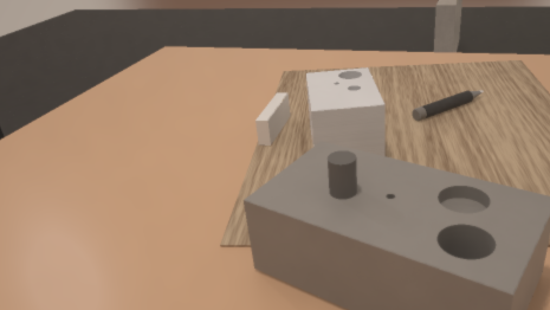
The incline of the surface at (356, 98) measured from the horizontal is 0 degrees.
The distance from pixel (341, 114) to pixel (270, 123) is 8.5 cm.
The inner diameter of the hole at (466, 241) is 2.7 cm.
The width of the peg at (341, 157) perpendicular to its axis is 1.6 cm.
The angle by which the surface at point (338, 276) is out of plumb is 0 degrees.
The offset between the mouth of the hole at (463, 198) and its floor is 0.9 cm.
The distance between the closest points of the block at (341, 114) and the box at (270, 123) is 2.5 cm.
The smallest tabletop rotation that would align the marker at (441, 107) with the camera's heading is 65 degrees.
